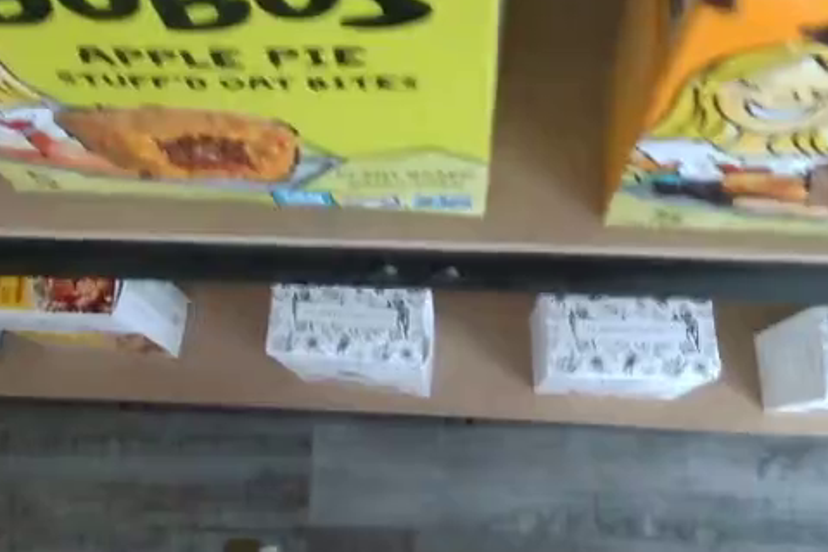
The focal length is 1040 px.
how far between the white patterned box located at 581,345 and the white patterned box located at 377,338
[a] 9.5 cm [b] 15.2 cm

b

